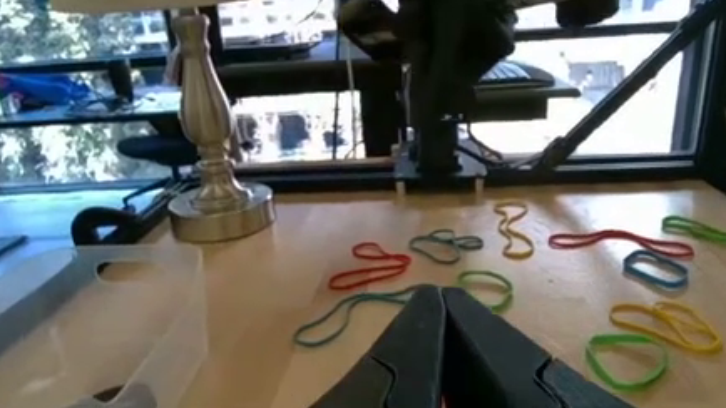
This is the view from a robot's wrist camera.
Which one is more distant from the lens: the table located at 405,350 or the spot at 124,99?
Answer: The spot at 124,99 is further.
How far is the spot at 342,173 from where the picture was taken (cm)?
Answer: Approximately 79.0 centimetres.
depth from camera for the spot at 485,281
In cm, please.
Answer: That's 49.2 centimetres.
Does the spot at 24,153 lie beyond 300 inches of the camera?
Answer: No
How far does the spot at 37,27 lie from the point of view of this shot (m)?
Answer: Estimated at 3.246 metres.
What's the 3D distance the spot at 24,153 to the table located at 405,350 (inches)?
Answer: My estimate is 165.2 inches.
